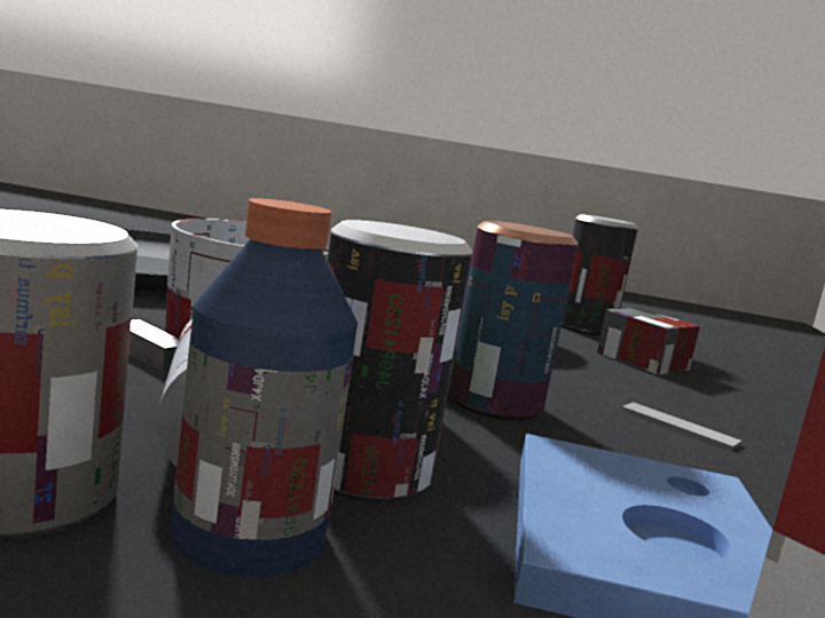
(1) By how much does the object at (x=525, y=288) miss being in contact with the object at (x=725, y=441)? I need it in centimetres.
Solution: roughly 6.9 cm
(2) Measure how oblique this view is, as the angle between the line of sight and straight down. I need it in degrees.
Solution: roughly 78°
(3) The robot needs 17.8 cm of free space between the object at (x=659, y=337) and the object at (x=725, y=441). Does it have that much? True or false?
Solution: false
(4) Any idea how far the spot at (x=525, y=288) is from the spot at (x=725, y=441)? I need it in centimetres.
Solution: roughly 17.9 cm
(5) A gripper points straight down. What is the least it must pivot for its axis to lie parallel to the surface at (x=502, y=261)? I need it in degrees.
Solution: roughly 0°
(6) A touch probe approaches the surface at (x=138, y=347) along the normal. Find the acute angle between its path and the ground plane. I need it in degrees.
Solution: roughly 0°
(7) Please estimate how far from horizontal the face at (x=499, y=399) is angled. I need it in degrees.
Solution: roughly 90°
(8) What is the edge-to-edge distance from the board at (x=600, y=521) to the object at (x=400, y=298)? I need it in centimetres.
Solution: roughly 4.3 cm
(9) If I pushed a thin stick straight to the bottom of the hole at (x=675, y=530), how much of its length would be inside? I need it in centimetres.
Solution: roughly 0.9 cm
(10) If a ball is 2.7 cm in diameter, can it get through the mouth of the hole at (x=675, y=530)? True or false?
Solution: true
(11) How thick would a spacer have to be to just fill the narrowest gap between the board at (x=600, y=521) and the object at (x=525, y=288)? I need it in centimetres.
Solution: roughly 6.2 cm
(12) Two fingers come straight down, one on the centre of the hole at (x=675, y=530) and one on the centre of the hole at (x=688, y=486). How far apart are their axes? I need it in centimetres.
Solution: roughly 5.8 cm
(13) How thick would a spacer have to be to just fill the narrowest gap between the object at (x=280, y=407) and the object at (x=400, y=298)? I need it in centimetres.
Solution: roughly 1.8 cm
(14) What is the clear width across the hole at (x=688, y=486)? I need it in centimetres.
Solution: roughly 2.1 cm
